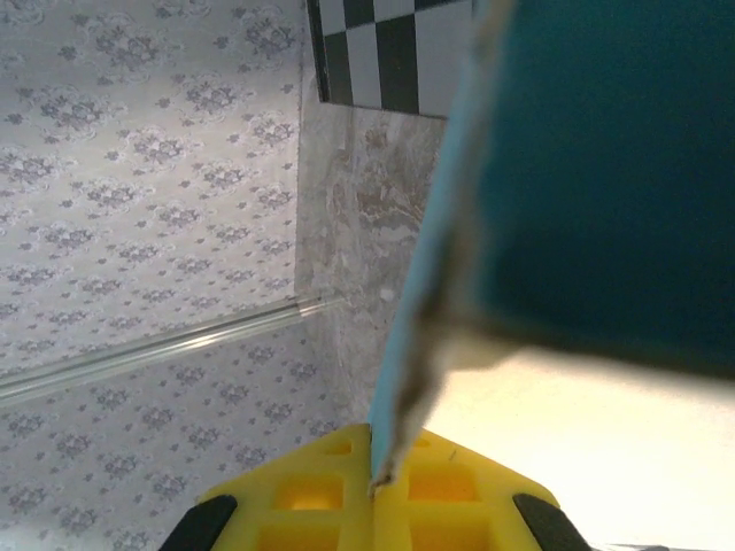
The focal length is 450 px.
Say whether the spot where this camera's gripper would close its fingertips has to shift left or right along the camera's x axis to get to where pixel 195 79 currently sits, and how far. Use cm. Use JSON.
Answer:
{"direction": "left", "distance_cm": 17.5}

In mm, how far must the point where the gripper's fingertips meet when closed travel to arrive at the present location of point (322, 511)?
35

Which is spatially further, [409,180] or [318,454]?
[409,180]

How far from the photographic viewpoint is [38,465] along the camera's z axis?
2.292 ft

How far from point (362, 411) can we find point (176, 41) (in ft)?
1.575

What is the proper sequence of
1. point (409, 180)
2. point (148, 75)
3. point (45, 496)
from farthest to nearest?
1. point (45, 496)
2. point (148, 75)
3. point (409, 180)

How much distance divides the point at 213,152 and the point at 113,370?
486 millimetres

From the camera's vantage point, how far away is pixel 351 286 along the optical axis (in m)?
0.504

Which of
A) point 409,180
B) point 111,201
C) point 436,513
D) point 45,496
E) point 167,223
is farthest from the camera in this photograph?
point 45,496

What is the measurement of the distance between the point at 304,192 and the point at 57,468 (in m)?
0.589

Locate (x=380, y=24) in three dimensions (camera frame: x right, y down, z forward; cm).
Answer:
(0.6, -12.0, 21.2)

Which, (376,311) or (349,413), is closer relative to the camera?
(376,311)

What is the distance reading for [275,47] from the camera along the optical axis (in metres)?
0.450

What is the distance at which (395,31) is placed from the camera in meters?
0.200

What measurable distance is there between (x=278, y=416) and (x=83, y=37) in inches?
24.38

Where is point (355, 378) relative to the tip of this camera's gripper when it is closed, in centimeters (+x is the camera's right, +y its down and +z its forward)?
(-1.9, 10.1, 50.5)

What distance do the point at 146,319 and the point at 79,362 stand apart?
141 mm

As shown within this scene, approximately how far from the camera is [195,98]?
1.519ft

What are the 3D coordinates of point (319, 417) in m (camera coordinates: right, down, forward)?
(-0.088, 0.253, 0.803)

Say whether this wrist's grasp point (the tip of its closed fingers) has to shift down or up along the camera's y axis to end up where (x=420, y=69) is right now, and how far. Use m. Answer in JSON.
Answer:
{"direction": "up", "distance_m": 0.123}

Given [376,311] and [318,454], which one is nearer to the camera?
[318,454]

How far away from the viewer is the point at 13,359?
70.2 cm

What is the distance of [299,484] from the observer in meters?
0.072

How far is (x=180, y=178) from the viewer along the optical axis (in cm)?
54.1

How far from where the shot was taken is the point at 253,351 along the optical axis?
850mm

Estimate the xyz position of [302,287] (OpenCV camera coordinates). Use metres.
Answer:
(-0.115, 0.020, 0.779)

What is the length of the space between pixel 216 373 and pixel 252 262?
0.765ft
